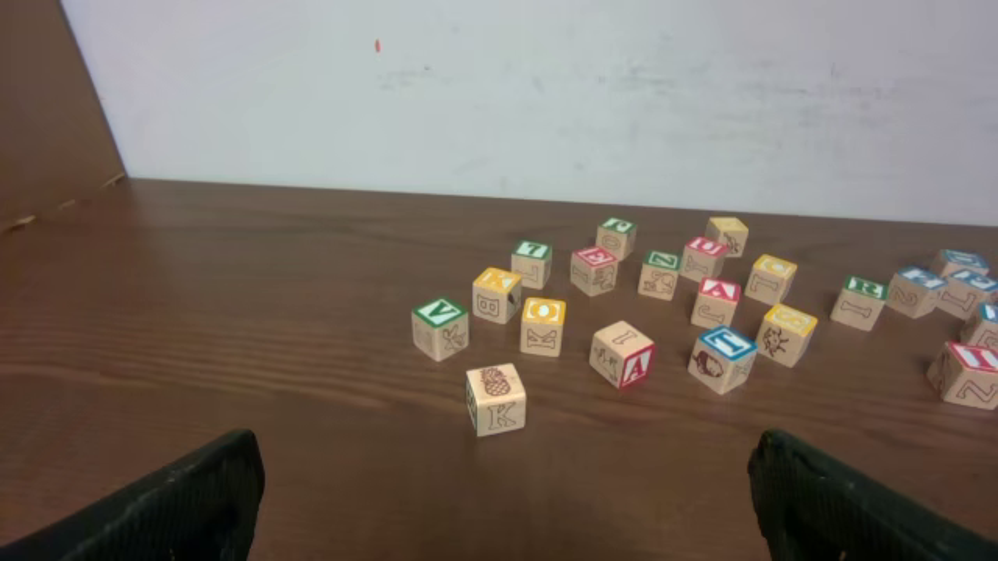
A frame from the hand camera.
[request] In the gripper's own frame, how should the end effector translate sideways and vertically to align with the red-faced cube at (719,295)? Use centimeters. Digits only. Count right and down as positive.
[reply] 16.8, 11.0
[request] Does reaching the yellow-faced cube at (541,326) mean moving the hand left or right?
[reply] right
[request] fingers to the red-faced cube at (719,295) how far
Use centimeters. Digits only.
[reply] 34.2
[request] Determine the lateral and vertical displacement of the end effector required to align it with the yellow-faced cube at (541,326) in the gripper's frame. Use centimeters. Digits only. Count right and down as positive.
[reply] 2.8, 11.4
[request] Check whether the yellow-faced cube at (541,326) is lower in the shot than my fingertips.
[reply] no
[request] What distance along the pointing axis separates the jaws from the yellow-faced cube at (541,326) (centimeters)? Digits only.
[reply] 23.8
